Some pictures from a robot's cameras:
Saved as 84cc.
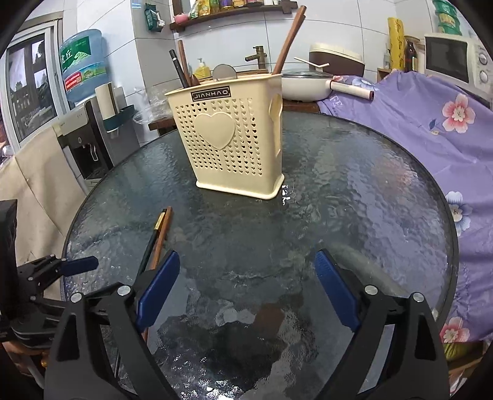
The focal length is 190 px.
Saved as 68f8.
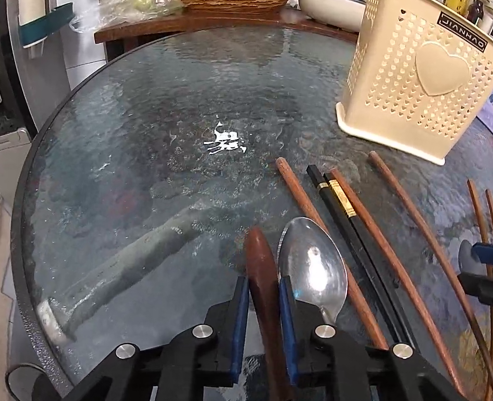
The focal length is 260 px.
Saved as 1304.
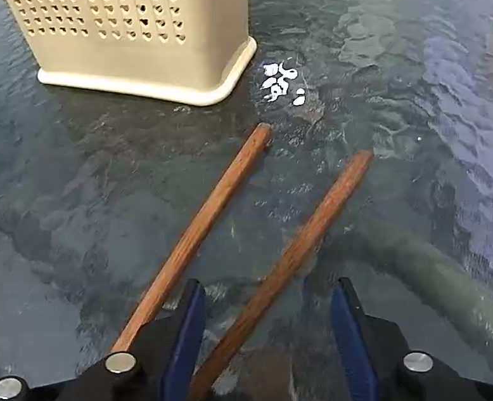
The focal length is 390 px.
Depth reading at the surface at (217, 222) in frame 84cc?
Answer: Looking through the camera, the surface at (217, 222) in frame 84cc is about 23.8 centimeters away.
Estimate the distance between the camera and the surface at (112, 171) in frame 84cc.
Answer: The estimated depth of the surface at (112, 171) in frame 84cc from the camera is 43.2 centimeters.
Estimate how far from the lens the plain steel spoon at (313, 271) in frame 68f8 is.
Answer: The range from the camera to the plain steel spoon at (313, 271) in frame 68f8 is 11.6 centimeters.
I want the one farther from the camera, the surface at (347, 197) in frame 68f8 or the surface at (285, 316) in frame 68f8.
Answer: As for the surface at (347, 197) in frame 68f8 and the surface at (285, 316) in frame 68f8, the farther away is the surface at (347, 197) in frame 68f8.
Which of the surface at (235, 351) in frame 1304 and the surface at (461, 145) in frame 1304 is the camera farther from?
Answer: Ranking the surface at (235, 351) in frame 1304 and the surface at (461, 145) in frame 1304 by depth, the farther comes out as the surface at (461, 145) in frame 1304.
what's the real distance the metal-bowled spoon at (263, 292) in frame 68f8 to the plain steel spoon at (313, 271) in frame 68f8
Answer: As the crow flies, the metal-bowled spoon at (263, 292) in frame 68f8 to the plain steel spoon at (313, 271) in frame 68f8 is 2.7 centimeters.
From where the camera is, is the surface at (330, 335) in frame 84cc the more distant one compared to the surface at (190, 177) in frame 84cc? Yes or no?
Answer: No.
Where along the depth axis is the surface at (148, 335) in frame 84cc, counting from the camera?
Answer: The surface at (148, 335) in frame 84cc has a depth from the camera of 12.9 centimeters.
